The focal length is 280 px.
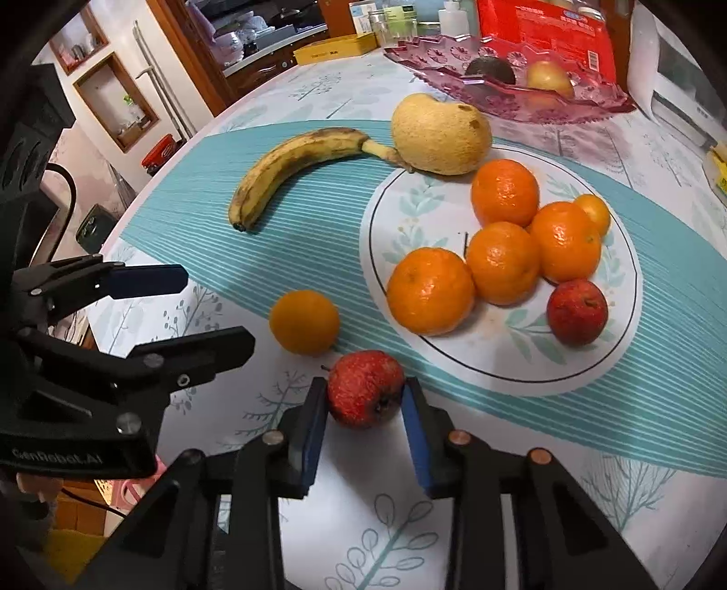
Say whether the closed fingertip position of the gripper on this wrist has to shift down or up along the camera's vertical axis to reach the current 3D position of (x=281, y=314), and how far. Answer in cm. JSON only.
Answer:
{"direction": "up", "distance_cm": 3.6}

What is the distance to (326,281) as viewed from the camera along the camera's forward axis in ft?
0.541

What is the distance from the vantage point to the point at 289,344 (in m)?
0.129

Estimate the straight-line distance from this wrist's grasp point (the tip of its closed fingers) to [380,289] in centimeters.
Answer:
5.6

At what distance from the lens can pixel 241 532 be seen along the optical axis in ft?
0.139

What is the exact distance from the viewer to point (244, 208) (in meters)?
0.183

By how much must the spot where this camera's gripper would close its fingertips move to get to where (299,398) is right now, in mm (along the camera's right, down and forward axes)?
(-35, 9, 9)

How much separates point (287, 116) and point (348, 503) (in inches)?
16.32

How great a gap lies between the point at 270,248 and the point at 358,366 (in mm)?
124

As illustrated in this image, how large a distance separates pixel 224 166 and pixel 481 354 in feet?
1.101

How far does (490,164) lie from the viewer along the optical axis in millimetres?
132

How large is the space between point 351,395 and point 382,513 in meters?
0.064

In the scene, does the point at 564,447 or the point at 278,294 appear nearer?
the point at 564,447

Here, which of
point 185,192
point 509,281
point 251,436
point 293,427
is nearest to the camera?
point 293,427

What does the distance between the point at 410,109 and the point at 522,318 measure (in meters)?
0.147

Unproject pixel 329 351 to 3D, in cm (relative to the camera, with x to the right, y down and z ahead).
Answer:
(-1.9, 2.1, 14.5)

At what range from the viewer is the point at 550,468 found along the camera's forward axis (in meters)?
0.058

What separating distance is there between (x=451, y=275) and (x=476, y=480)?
0.080 meters

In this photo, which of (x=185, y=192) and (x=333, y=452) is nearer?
(x=333, y=452)

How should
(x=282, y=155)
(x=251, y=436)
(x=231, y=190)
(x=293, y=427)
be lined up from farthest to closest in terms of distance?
1. (x=231, y=190)
2. (x=282, y=155)
3. (x=251, y=436)
4. (x=293, y=427)

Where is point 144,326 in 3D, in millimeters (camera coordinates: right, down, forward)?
(-198, 13, 191)

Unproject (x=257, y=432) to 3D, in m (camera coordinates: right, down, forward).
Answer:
(-0.059, 0.066, 0.134)

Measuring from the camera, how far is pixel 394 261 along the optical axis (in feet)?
0.527

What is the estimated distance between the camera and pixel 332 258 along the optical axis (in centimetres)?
17.1

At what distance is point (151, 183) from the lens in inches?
13.73

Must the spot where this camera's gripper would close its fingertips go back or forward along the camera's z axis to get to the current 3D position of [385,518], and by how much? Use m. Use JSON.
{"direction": "back", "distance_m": 0.026}

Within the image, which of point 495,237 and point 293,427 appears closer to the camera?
point 293,427
